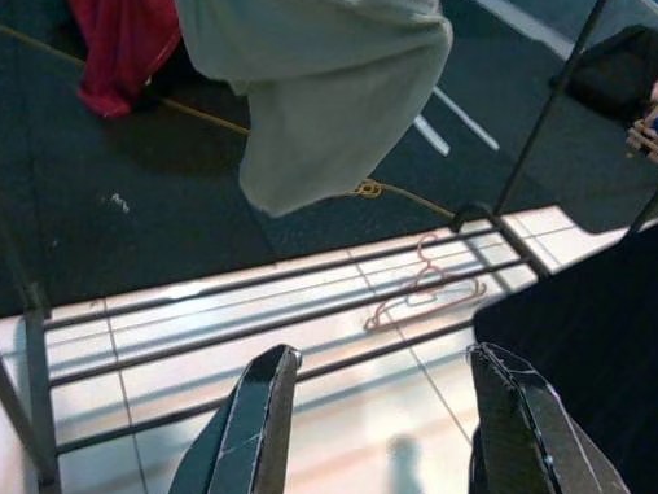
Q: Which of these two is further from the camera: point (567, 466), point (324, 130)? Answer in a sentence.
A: It would be point (324, 130).
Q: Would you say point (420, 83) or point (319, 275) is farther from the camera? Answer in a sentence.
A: Point (319, 275) sits farther back.
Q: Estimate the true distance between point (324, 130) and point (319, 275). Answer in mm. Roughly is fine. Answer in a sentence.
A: It comes to 730mm.
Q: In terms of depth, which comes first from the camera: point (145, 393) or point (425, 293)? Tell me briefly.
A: Should be point (145, 393).
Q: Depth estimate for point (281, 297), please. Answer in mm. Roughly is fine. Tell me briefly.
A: Approximately 1046mm.
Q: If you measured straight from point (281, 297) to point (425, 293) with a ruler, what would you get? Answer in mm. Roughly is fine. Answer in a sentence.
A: I get 318mm.
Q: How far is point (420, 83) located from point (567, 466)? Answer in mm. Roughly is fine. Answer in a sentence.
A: My estimate is 314mm.
